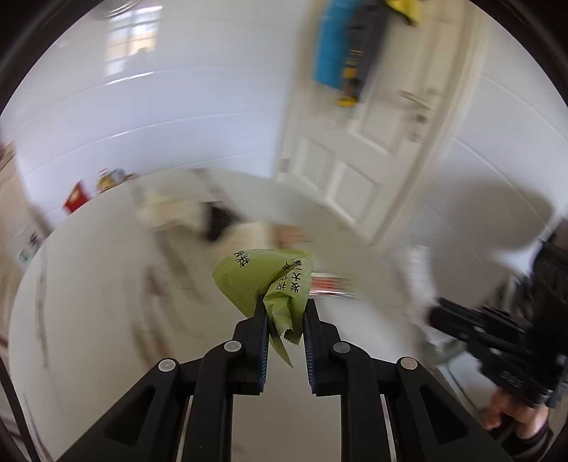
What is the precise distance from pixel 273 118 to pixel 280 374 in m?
1.464

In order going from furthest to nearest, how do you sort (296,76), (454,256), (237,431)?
(296,76) → (454,256) → (237,431)

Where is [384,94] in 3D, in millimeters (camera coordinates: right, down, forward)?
(416, -644, 734)

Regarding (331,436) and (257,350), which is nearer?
(257,350)

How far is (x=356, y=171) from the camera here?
1044mm

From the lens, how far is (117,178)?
0.985 metres

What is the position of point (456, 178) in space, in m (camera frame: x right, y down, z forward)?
(0.614, -0.246, 0.621)

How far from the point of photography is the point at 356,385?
5.9cm

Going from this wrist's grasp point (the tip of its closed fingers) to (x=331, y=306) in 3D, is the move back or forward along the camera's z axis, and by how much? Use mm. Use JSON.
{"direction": "forward", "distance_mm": 162}

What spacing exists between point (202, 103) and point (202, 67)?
21.5 cm

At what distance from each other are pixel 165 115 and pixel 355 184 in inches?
41.97

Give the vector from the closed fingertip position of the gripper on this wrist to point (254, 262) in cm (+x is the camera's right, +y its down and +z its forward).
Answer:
(-1.8, -2.6, 0.1)

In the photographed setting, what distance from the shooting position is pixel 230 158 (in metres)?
1.360

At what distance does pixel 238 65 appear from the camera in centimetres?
93.0

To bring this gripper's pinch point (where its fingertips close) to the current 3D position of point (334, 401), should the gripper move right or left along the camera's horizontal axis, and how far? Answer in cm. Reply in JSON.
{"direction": "right", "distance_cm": 5.5}

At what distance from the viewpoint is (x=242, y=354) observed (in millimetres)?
75

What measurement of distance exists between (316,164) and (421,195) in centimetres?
67.7

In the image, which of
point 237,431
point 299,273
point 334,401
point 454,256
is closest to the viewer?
point 299,273

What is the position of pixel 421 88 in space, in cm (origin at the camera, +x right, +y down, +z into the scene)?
(51.1, -60.1, 58.6)

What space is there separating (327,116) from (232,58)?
24.60 inches

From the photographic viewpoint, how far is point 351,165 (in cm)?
105.6

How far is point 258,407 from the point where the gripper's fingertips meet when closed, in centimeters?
15.0

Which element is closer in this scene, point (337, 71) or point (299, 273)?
point (299, 273)

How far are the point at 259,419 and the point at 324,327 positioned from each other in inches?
6.91

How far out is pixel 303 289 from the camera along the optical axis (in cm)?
11.2

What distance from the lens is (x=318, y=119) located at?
1115 millimetres

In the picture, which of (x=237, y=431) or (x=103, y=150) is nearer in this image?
(x=237, y=431)
